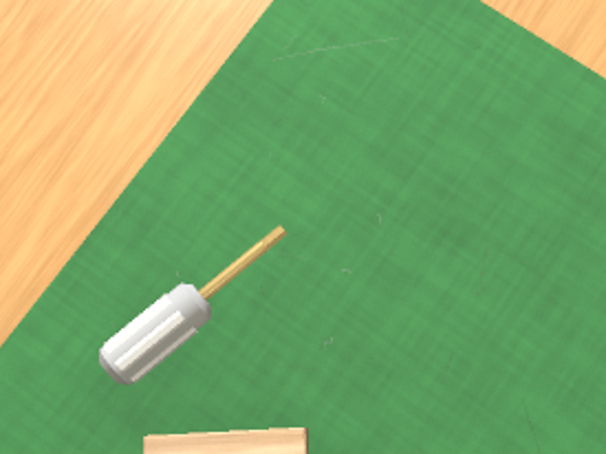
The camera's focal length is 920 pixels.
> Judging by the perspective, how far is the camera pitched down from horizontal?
74°.
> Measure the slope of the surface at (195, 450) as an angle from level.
0°.
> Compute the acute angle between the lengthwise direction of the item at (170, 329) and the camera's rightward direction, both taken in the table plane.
40°.
